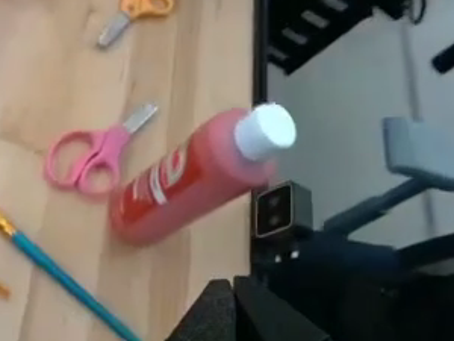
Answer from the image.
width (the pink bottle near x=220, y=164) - 4.3 cm.
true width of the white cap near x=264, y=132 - 3.4 cm.
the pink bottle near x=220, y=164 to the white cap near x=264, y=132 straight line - 3.1 cm.
